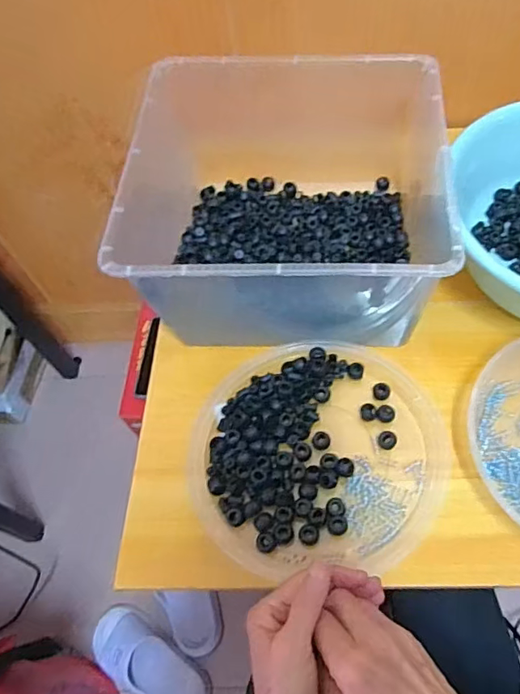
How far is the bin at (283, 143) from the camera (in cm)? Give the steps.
Edges: (96, 258), (464, 256)
Real size ≈ 39.0 cm
Apparent size = √((464 − 96)² + (258 − 256)²) = 368 px
Focal length ≈ 520 px
Depth = focal length × real size / apparent size = 520 × 39.0 / 368 = 55.1 cm
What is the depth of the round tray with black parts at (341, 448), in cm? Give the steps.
Edges: (187, 464), (452, 464)
Real size ≈ 24.9 cm
Apparent size = 452 − 187 = 265 px
Depth = focal length × real size / apparent size = 520 × 24.9 / 265 = 48.9 cm
